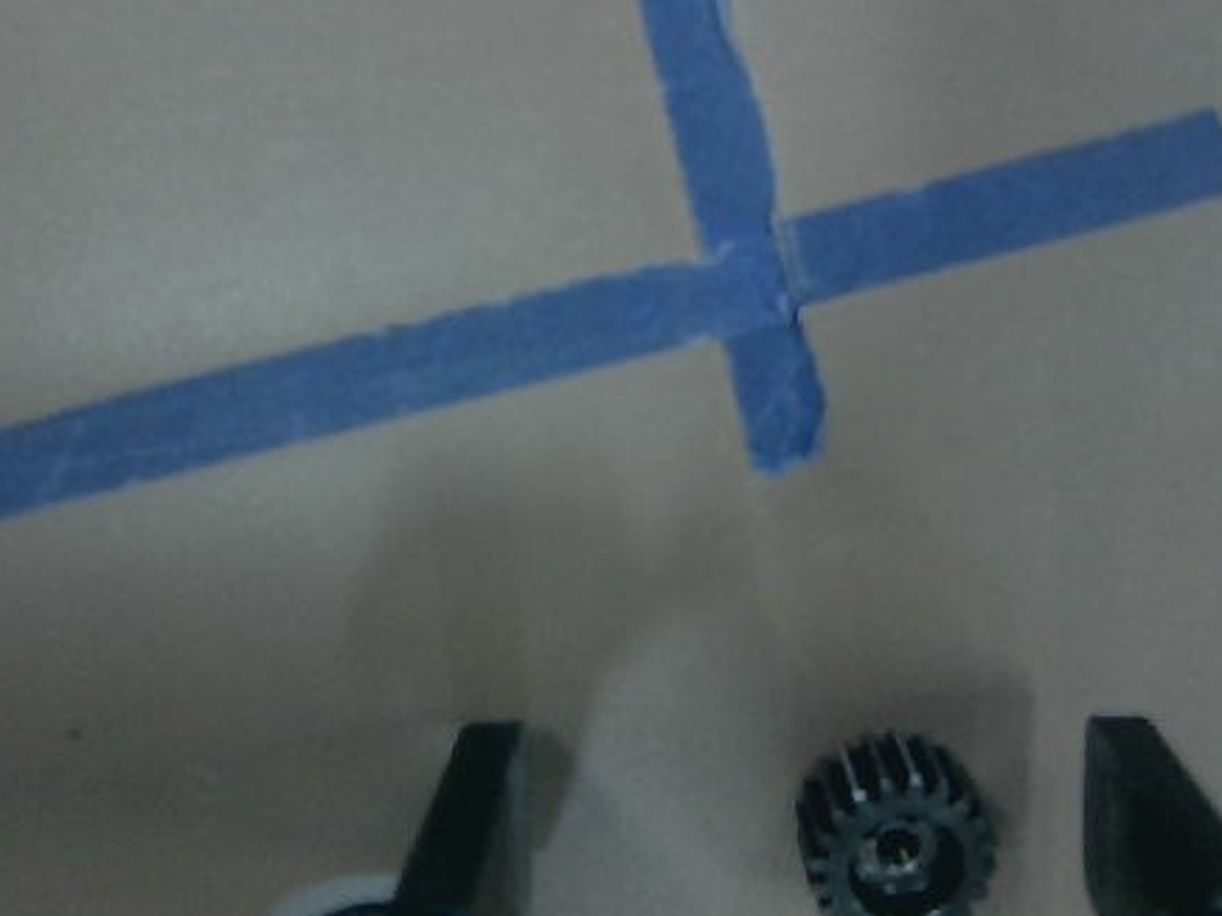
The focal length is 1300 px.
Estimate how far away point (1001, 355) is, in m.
0.148
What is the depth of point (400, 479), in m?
0.145
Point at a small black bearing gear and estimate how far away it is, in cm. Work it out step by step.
Pixel: (897, 833)
Edge pixels: (810, 876), (981, 803)
Span in the image = √((981 − 810)² + (876 − 803)²) = 186 px
Physical span ≈ 2.1 cm
Depth = focal length × physical span / span in the image = 1300 × 2.1 / 186 = 14.7 cm
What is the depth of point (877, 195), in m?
0.143
